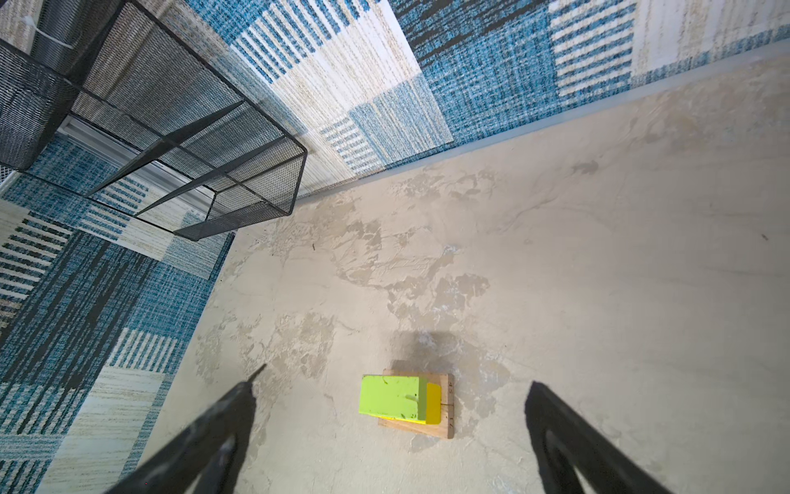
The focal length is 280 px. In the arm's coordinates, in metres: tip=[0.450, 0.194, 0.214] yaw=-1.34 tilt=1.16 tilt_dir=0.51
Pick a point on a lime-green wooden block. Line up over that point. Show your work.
Lime-green wooden block: at (393, 397)
Spot straight below the gripper: (518, 430)
Error right in the image ≈ -0.082 m
Error up in the image ≈ 0.023 m
Image right, in the arm's axes = (cos(yaw), sin(yaw)) = (cos(-1.34), sin(-1.34)) = (0.229, -0.973)
Image up, in the arm's axes = (-sin(yaw), cos(yaw)) = (0.973, 0.229)
Move = error right · image right + error up · image up = -0.082 · (0.229, -0.973) + 0.023 · (0.973, 0.229) = (0.004, 0.085) m
Target = tip + move = (0.450, 0.194) + (0.004, 0.085) = (0.454, 0.279) m
Length of the move = √(0.004² + 0.085²) = 0.085 m
Lined up already (within 0.02 m)? 0.085 ≥ 0.02, so no
